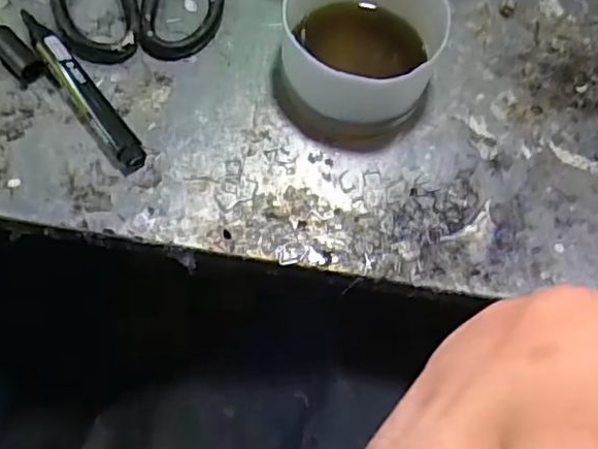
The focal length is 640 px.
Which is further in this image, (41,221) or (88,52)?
(88,52)

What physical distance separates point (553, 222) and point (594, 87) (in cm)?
10.6

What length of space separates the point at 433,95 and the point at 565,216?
10.8 cm

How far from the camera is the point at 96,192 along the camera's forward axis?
1.195ft

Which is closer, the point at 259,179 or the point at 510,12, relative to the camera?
the point at 259,179

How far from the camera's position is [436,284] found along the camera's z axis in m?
0.358

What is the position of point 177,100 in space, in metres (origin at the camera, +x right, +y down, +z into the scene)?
(-0.074, -0.076, 0.390)

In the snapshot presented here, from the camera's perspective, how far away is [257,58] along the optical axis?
40.5 cm

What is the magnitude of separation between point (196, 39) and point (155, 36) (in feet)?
0.085

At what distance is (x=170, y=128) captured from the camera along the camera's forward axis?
381 mm

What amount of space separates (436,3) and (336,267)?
15.9cm

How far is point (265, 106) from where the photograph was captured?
1.291 ft

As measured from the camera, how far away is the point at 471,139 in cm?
39.4

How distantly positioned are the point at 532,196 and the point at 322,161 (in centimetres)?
12.7

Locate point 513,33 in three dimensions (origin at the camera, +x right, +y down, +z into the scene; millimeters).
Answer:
(144, -128, 427)

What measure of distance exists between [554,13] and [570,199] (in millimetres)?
142

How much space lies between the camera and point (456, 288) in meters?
0.359

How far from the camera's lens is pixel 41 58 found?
377 mm

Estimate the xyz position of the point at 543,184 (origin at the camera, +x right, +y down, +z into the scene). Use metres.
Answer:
(0.148, -0.024, 0.387)

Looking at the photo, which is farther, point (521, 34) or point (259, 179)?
point (521, 34)

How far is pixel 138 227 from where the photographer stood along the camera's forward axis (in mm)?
358

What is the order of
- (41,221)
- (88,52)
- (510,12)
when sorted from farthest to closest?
(510,12), (88,52), (41,221)

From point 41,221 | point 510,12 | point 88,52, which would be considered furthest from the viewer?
point 510,12
